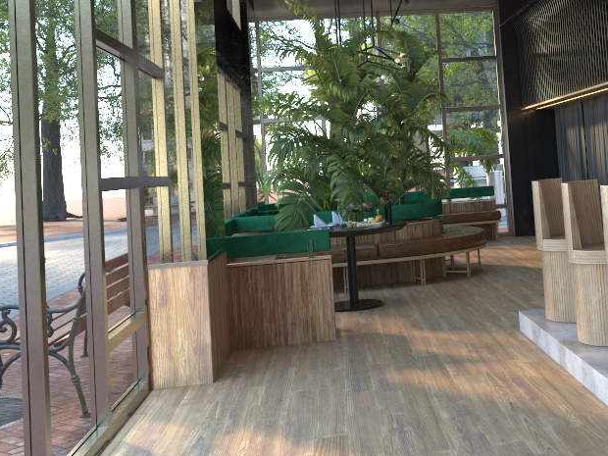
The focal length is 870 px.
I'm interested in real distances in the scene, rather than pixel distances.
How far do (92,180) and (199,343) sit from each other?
153 centimetres

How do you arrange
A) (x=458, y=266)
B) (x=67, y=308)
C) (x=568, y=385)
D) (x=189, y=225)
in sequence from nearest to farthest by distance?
(x=67, y=308)
(x=568, y=385)
(x=189, y=225)
(x=458, y=266)

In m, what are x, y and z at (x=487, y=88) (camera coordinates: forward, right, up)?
(13.86, 2.97, 2.24)

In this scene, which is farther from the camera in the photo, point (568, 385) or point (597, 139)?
point (597, 139)

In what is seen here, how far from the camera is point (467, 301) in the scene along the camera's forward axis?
8045mm

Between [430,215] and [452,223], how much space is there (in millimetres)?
3622

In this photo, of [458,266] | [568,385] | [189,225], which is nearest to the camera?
[568,385]

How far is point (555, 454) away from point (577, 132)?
907cm

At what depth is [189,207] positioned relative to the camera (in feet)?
19.2

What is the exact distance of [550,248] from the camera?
586cm

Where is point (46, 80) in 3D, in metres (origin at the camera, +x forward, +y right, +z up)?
(4.20, -1.17, 0.68)

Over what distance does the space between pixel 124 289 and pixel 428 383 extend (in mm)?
1899

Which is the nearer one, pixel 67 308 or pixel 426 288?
pixel 67 308

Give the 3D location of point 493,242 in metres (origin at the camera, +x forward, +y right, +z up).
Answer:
(13.16, 2.87, -0.25)

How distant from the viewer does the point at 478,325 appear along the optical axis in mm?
6886

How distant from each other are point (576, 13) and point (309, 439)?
7575mm

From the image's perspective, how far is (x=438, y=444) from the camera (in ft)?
13.7

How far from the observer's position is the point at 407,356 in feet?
19.9

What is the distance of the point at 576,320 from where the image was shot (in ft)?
19.2

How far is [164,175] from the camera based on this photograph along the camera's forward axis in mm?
5841

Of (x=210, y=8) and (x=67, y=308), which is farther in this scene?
(x=210, y=8)

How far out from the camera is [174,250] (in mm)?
5873

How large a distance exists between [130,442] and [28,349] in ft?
3.65
